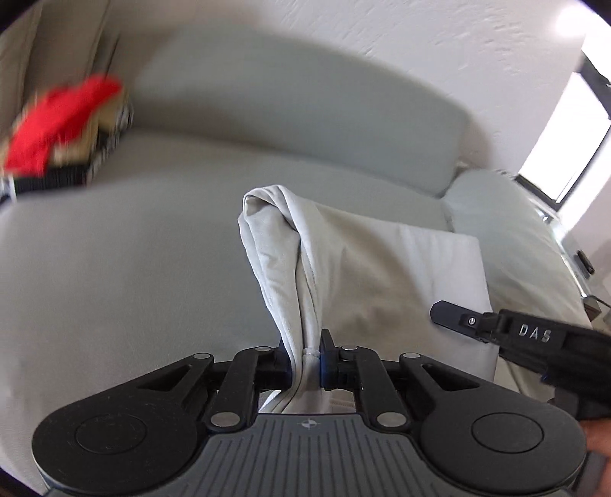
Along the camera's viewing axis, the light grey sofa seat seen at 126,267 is 24.6 centimetres out.
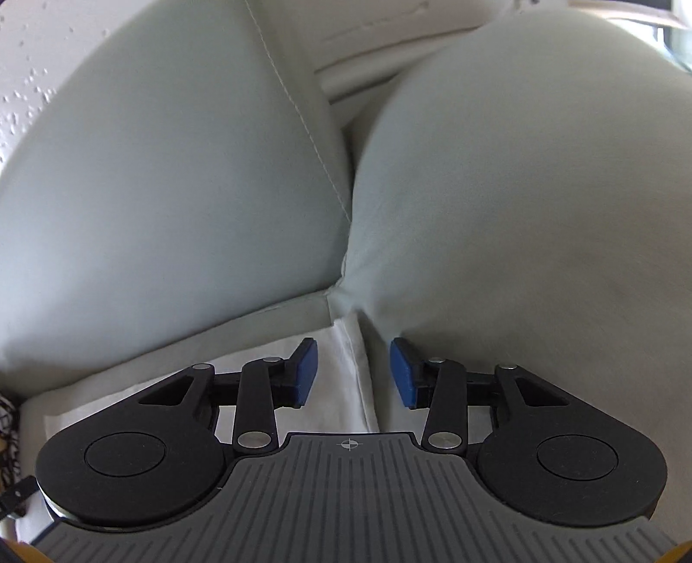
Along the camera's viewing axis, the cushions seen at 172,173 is 16.6 centimetres out.
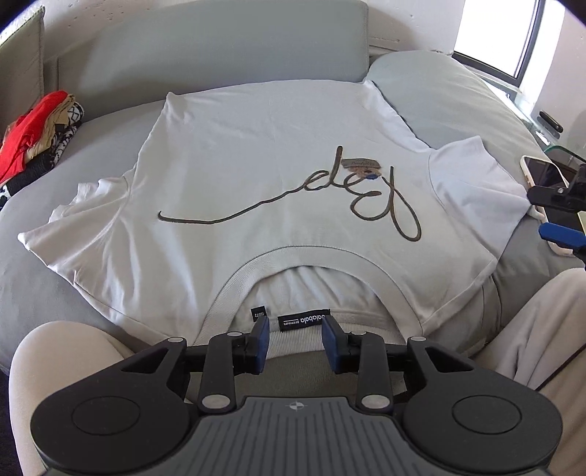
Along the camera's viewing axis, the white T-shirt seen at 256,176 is 30.9 centimetres out.
